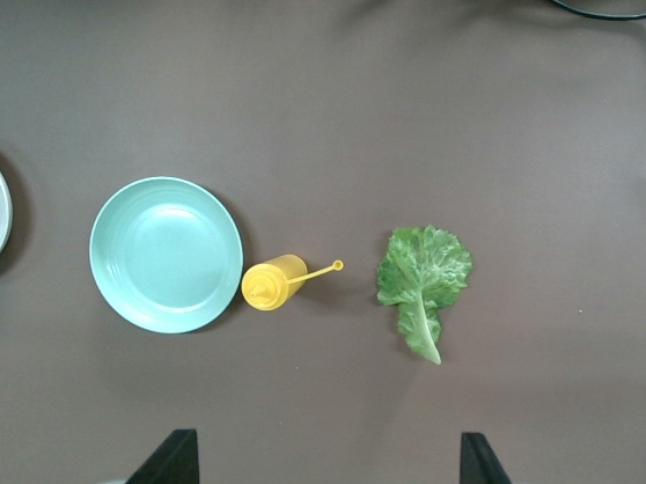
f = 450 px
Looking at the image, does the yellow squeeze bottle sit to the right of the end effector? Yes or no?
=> no
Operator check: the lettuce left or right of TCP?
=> right
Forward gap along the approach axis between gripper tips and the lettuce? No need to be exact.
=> approx. 16 in
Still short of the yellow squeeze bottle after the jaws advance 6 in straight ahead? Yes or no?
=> yes
